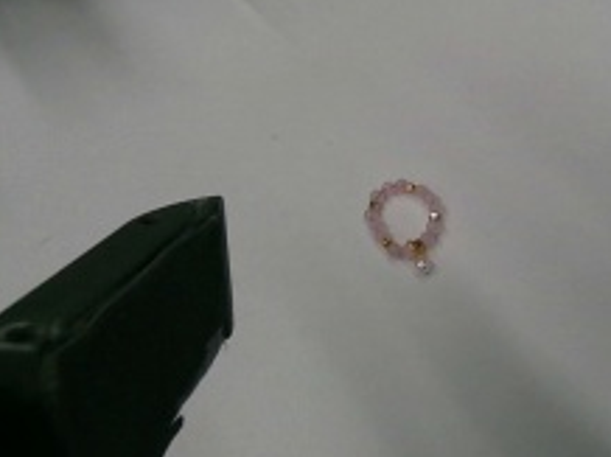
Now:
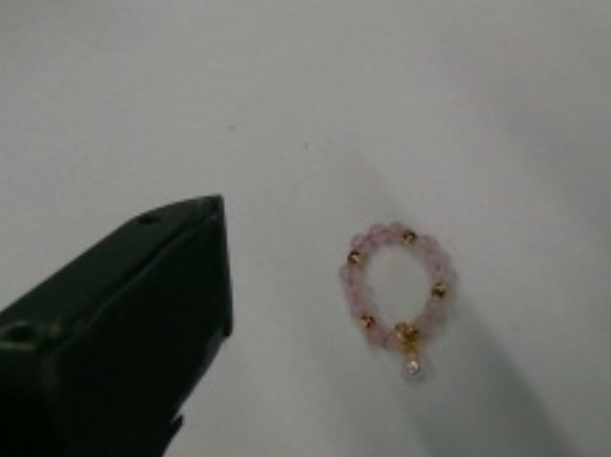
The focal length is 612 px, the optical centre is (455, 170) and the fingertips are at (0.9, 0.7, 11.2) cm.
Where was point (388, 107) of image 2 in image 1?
[389, 110]
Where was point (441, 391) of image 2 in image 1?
[441, 284]
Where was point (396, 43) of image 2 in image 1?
[391, 70]
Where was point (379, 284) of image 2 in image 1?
[392, 220]
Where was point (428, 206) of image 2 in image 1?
[422, 167]
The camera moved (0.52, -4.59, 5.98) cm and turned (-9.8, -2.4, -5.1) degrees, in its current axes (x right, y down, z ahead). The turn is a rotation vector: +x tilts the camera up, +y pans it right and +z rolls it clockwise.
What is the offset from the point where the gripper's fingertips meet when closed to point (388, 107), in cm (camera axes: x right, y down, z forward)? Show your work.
Match in image 1: (389, 110)
Lens distortion: small
Corrected for the turn = (389, 110) rotated by (9.8, 2.4, 5.1) degrees = (424, -3)
Shift in y = -3 − 107 = -110 px
Pixels from centre = -3 − 170 = -173 px
Depth = (focal length × move down − pixels from centre × move ahead) ÷ shift = (612 × (-4.59) − (-173) × 5.98) ÷ (-110) = (-2809.08 − (-1034.54)) ÷ (-110) = -1774.54 ÷ (-110) = 16.1 cm
Right of the camera = (x − centre x) × depth ÷ focal length = (388 − 455) × 16.1 ÷ 612 = -1.8 cm
Down from the camera = (y − centre y) × depth ÷ focal length = (107 − 170) × 16.1 ÷ 612 = -1.7 cm
Offset = (right, down, depth) − fingertips = (-1.8, -1.7, 16.1) − (0.9, 0.7, 11.2) = (-2.7, -2.4, 4.9) cm
Between the fingers? no
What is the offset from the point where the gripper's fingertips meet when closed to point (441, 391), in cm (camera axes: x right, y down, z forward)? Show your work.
Match in image 1: (441, 284)
Lens distortion: small
Corrected for the turn = (441, 284) rotated by (9.8, 2.4, 5.1) degrees = (461, 178)
Shift in y = 178 − 391 = -213 px
Pixels from centre = 178 − 170 = 8 px
Depth = (focal length × move down − pixels from centre × move ahead) ÷ shift = (612 × (-4.59) − 8 × 5.98) ÷ (-213) = (-2809.08 − 47.84) ÷ (-213) = -2856.92 ÷ (-213) = 13.4 cm
Right of the camera = (x − centre x) × depth ÷ focal length = (441 − 455) × 13.4 ÷ 612 = -0.3 cm
Down from the camera = (y − centre y) × depth ÷ focal length = (391 − 170) × 13.4 ÷ 612 = 4.8 cm
Offset = (right, down, depth) − fingertips = (-0.3, 4.8, 13.4) − (0.9, 0.7, 11.2) = (-1.2, 4.1, 2.2) cm
Between the fingers? no
